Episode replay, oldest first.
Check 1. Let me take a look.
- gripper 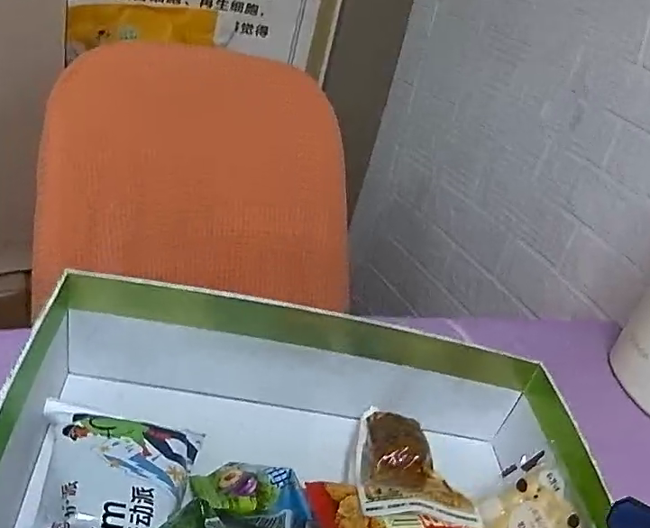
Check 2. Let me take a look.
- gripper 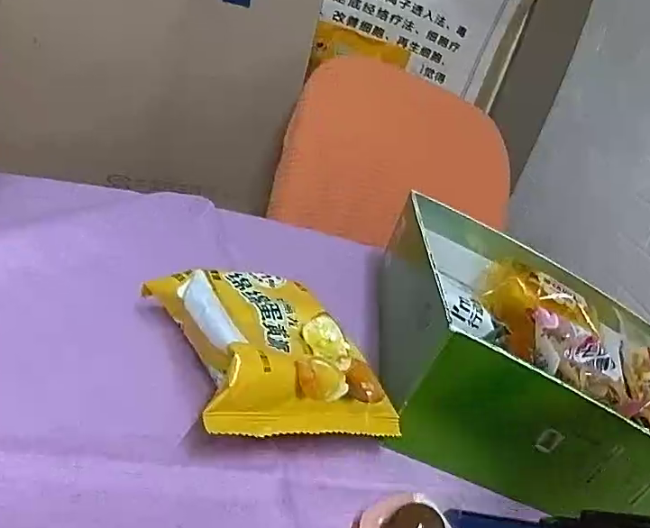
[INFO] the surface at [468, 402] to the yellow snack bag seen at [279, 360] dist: 9 centimeters
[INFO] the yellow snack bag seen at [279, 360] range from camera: 21 centimeters
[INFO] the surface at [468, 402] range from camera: 23 centimeters
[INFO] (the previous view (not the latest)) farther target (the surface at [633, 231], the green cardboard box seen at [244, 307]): The surface at [633, 231]
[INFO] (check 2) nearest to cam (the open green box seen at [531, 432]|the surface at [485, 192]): The open green box seen at [531, 432]
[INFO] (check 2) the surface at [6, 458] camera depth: 16 centimeters
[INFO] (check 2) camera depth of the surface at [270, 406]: 20 centimeters
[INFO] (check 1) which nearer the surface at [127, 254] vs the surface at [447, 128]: The surface at [127, 254]
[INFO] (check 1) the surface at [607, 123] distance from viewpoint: 64 centimeters
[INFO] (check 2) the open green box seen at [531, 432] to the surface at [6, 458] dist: 22 centimeters
